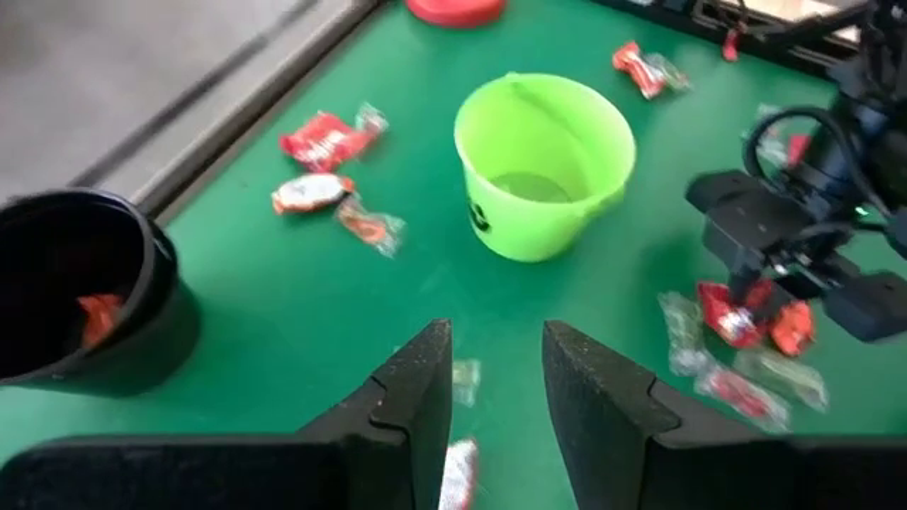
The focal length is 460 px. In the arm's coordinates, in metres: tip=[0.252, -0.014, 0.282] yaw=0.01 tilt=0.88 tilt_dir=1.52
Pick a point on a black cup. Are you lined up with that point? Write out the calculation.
Black cup: at (87, 248)
Where the gripper would land if lowered straight down: (445, 469)
Error right in the image ≈ -0.306 m
Error up in the image ≈ 0.164 m
Image right, in the arm's axes = (cos(yaw), sin(yaw)) = (cos(0.01), sin(0.01)) = (1.000, 0.010)
Image up, in the arm's axes = (-sin(yaw), cos(yaw)) = (-0.010, 1.000)
Move = error right · image right + error up · image up = -0.306 · (1.000, 0.010) + 0.164 · (-0.010, 1.000) = (-0.308, 0.161) m
Target = tip + move = (0.252, -0.014) + (-0.308, 0.161) = (-0.056, 0.147) m
Length of the move = √((-0.308)² + 0.161²) = 0.348 m
Lined up (within 0.02 m)? 0.348 ≥ 0.02, so no
